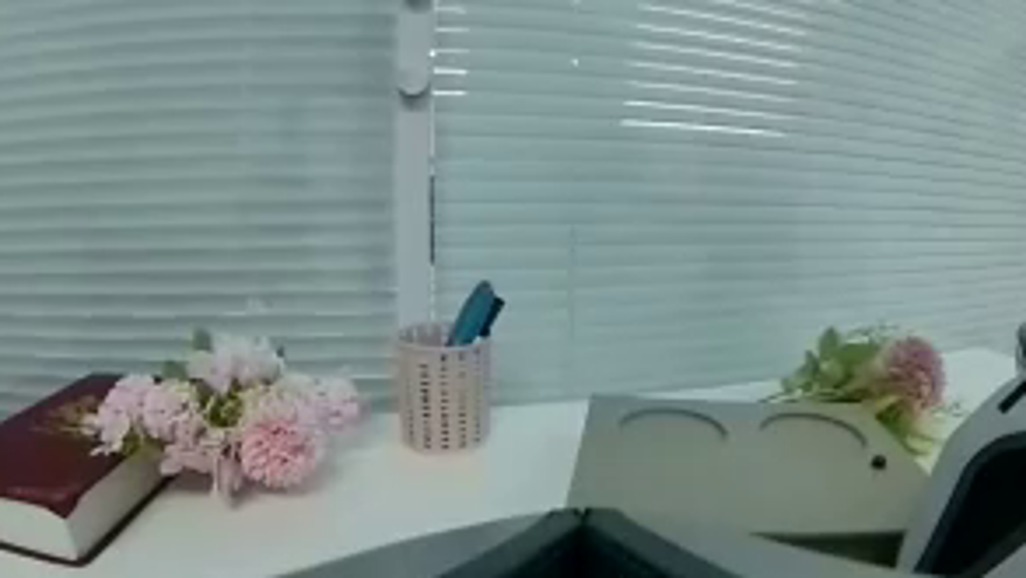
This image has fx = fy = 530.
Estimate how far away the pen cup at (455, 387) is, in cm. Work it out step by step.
Actual size ≈ 7.7 cm
Opposite edges: (397, 387), (488, 387)
Apparent size = 488 - 397 = 91 px
Distance from the camera = focal length × actual size / apparent size = 530 × 7.7 / 91 = 44.8 cm
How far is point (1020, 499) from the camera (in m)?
0.17
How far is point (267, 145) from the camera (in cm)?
44.5
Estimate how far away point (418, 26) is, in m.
0.46
